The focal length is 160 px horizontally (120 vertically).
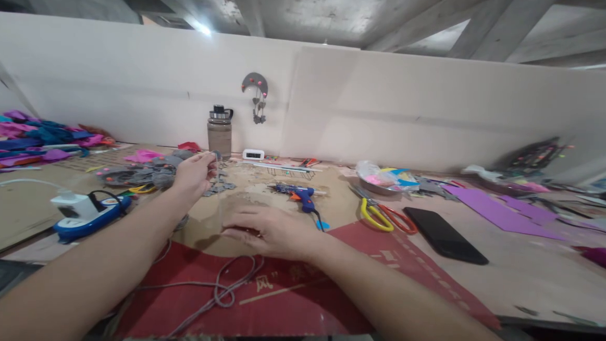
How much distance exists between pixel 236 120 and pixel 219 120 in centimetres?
8.8

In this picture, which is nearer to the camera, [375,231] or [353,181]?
[375,231]

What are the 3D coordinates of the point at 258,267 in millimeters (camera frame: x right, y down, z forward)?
(-65, 183, 230)

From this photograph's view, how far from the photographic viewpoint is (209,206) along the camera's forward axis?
328 mm

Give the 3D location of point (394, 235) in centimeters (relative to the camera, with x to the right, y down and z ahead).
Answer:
(17.8, 17.3, 37.9)

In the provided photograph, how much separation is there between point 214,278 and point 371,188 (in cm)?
53.0

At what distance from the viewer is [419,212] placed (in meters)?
0.504

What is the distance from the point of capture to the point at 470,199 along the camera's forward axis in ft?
2.206

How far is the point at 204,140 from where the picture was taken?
639mm

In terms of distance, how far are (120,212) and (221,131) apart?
411mm

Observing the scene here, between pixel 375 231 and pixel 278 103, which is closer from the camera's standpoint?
pixel 375 231

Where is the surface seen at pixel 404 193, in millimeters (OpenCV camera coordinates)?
(319, 99, 615)

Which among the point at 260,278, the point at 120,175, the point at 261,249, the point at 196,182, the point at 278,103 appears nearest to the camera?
the point at 261,249

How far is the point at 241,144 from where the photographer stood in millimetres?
678

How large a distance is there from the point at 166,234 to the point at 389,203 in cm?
53.6

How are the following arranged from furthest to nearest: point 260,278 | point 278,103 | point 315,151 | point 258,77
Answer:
point 315,151 > point 278,103 > point 258,77 > point 260,278

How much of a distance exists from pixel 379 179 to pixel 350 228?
272mm

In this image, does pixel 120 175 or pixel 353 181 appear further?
pixel 353 181

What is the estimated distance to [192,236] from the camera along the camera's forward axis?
251mm

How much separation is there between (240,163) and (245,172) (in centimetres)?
8.0

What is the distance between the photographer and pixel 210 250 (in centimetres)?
23.4

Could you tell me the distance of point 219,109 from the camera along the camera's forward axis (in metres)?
0.500

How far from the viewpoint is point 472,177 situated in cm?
94.4
